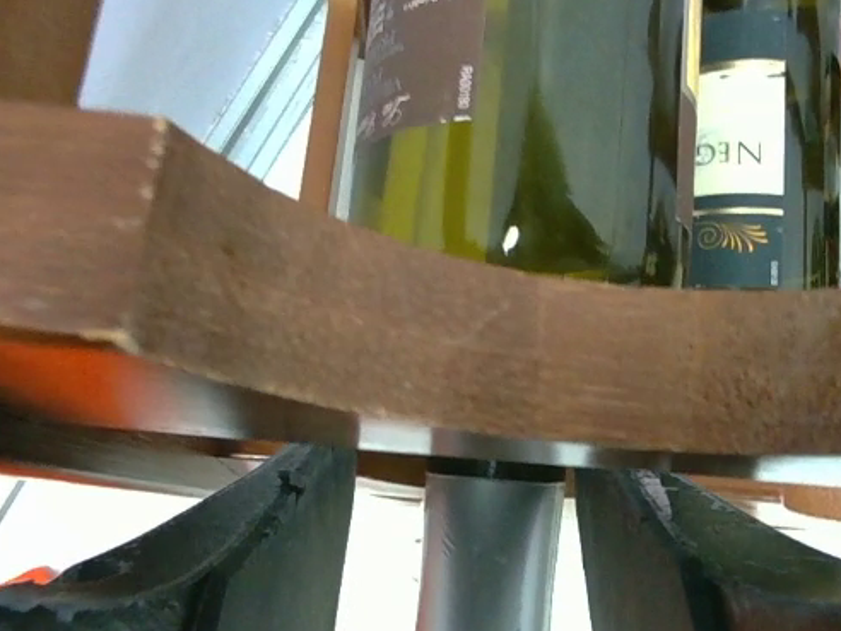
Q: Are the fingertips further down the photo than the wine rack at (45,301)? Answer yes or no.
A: Yes
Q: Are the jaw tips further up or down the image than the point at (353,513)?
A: Up
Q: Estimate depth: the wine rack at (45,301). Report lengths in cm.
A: About 4.7 centimetres
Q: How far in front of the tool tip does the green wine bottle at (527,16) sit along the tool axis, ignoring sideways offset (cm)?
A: About 3.7 centimetres
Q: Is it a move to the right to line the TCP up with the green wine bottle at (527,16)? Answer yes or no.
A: Yes
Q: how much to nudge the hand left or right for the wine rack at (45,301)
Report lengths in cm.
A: Left 2.6 centimetres
